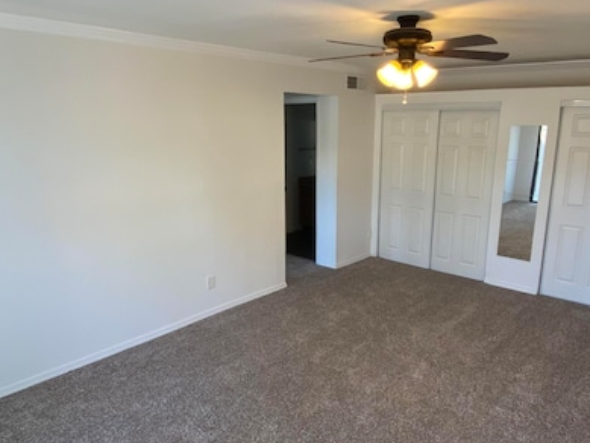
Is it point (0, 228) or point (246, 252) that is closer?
point (0, 228)

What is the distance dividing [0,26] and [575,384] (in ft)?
14.2

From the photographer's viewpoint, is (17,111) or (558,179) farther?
(558,179)

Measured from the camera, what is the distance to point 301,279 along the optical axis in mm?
5127

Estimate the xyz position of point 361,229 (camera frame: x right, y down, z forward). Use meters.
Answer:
(0.88, 0.11, 5.80)

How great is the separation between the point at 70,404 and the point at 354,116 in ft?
13.1

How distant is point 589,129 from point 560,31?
1.74 m

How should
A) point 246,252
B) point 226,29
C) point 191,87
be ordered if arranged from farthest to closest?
point 246,252 → point 191,87 → point 226,29

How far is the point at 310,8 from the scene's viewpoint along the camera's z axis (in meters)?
2.51

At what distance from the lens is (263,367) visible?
3.35 m

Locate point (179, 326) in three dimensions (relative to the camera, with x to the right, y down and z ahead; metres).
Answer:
(-0.99, 0.93, 4.03)

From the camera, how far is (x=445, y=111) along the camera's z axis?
5127mm

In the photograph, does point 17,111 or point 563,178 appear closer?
point 17,111

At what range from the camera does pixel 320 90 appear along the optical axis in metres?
4.85

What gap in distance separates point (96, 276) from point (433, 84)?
415cm

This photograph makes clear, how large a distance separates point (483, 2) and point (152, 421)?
2995 mm

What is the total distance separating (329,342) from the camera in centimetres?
370

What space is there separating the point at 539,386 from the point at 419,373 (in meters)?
0.81

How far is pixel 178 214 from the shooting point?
12.7ft

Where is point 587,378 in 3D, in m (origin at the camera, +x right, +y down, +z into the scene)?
(2.10, 1.13, 3.08)

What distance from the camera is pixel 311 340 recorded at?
373cm

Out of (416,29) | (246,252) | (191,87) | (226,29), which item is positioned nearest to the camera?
(416,29)

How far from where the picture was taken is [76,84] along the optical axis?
3153 mm
